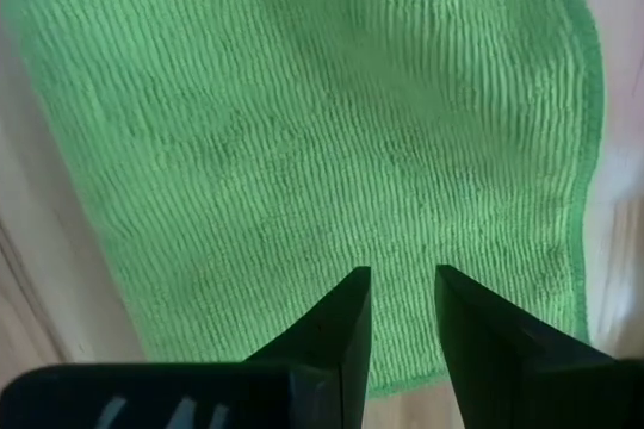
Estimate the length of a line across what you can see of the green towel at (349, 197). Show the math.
Physical size ≈ 16.6 cm
Endpoints: (81, 197), (584, 197)
Apparent size = 584 - 81 = 503 px
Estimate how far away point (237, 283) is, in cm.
12.3
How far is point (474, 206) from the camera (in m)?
0.134
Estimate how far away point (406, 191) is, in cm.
12.7
